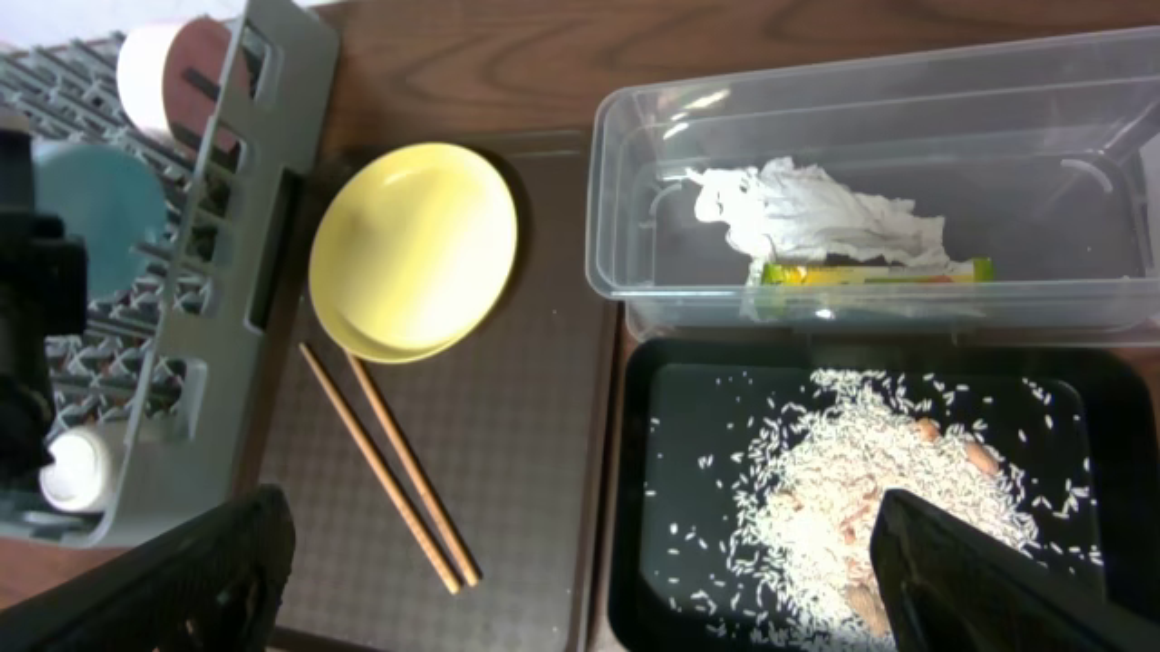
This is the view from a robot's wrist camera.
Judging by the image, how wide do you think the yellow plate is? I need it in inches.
7.4 inches
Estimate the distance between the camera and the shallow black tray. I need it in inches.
15.4 inches
